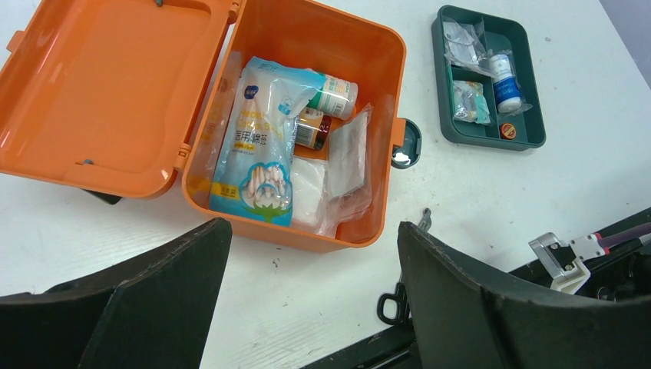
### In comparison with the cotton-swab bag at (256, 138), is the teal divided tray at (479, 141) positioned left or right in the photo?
right

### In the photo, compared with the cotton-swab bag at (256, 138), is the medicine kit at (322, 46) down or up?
up

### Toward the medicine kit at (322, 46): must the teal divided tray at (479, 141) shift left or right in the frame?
left

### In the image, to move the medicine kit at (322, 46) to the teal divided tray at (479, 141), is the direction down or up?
down

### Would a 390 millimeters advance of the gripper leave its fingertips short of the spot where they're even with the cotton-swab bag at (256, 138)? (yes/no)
No.

